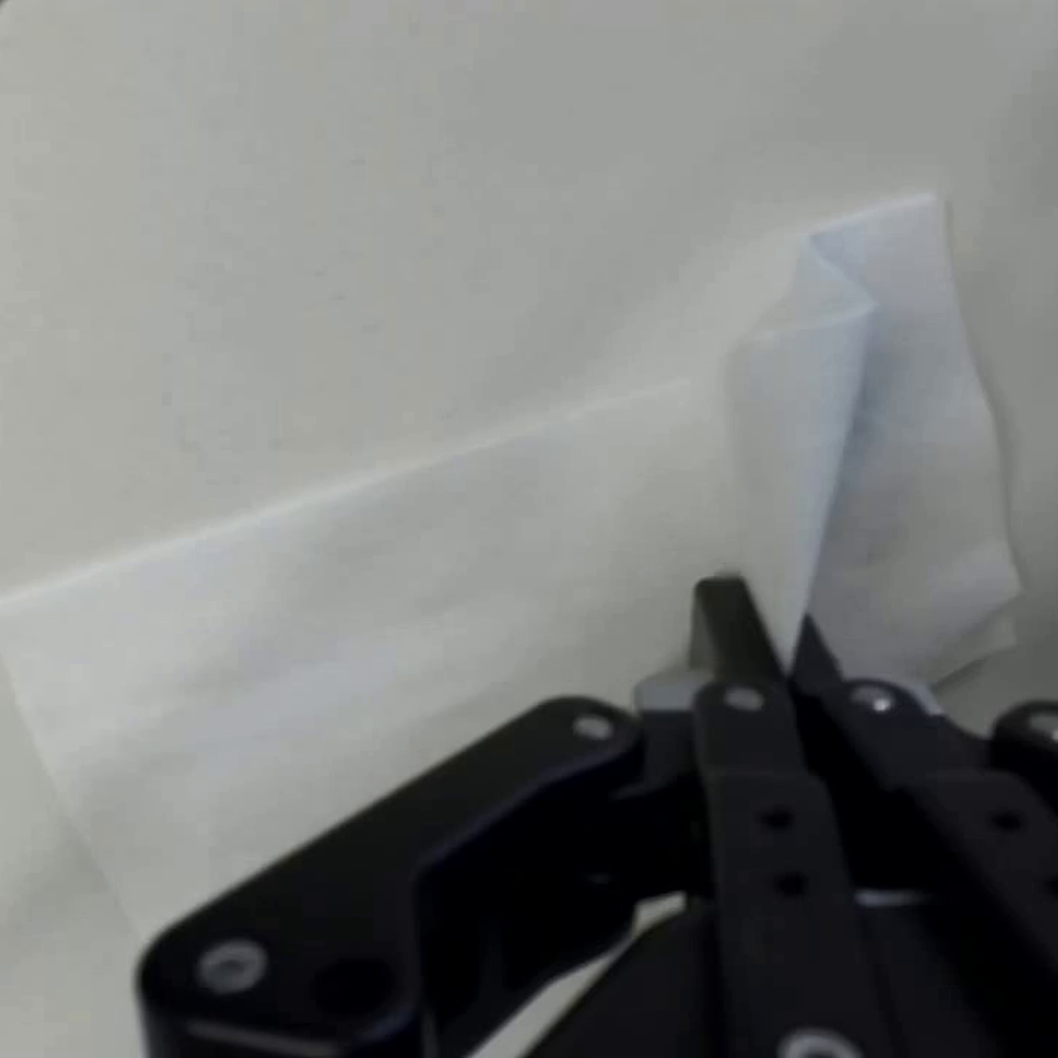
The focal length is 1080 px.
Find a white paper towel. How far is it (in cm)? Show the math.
Pixel: (266, 663)
Endpoints: (72, 815), (986, 404)
Apparent size = sqrt((986 - 72)^2 + (815 - 404)^2) = 1002 px
Physical size: about 17.1 cm
Distance from the camera = focal length * physical size / apparent size = 1080 * 17.1 / 1002 = 18.4 cm
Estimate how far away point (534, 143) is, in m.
0.167
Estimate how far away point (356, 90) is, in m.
0.162
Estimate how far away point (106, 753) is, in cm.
18.1
